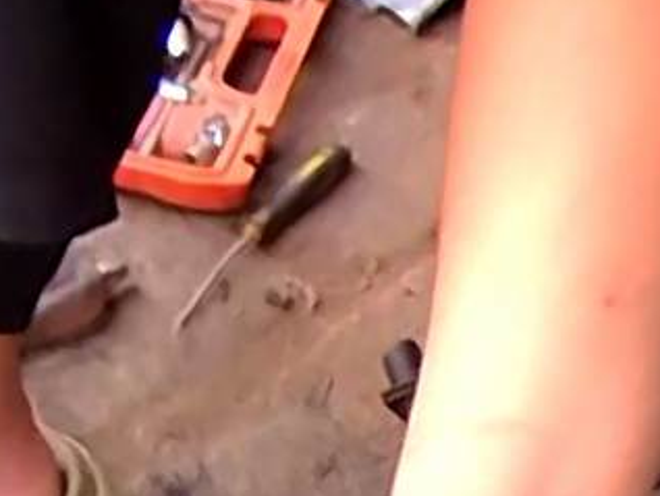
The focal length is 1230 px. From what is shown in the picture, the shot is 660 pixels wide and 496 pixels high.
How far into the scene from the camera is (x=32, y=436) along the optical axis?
0.432 metres

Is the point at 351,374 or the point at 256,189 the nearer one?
the point at 351,374

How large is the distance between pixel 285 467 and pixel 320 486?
0.018 metres

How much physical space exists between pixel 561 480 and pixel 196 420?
11.17 inches

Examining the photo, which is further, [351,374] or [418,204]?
[418,204]

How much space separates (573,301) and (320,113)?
441 millimetres

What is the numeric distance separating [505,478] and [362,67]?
515 mm

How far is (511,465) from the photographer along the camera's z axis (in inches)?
11.39

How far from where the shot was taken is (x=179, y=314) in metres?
0.601

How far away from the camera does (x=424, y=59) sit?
31.12 inches

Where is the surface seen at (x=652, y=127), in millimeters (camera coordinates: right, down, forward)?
(79, -29, 310)

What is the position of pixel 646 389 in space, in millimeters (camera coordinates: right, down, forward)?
(76, 34, 300)

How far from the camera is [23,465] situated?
1.411 ft

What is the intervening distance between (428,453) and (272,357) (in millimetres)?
299

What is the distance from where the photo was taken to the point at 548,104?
322 mm

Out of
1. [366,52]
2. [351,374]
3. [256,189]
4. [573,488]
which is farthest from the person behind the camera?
[366,52]

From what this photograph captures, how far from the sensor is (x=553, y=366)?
29.7 cm

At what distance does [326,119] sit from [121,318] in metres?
0.196

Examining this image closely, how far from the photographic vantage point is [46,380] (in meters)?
0.554

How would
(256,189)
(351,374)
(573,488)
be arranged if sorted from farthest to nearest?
(256,189) → (351,374) → (573,488)

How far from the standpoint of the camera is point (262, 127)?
0.679m

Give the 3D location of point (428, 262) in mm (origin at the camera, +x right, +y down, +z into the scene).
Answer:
(51, 8, 646)

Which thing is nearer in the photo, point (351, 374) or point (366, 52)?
point (351, 374)
